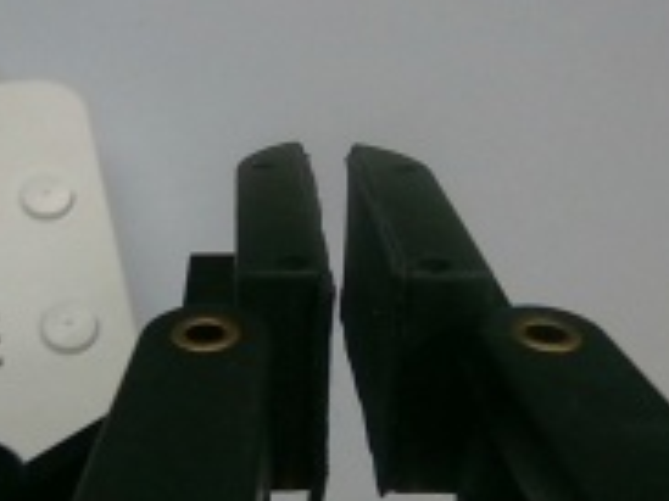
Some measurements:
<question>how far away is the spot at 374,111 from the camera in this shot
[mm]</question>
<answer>315 millimeters or so.</answer>
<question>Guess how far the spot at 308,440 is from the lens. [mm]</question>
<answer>It's roughly 88 millimeters from the lens.</answer>
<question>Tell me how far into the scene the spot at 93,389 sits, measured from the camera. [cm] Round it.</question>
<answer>About 20 centimeters.</answer>
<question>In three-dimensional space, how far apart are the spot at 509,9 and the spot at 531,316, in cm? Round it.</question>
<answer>It comes to 31 centimeters.</answer>
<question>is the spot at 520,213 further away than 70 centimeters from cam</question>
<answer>no</answer>
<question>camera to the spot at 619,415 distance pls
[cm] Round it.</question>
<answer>Close to 7 centimeters.</answer>
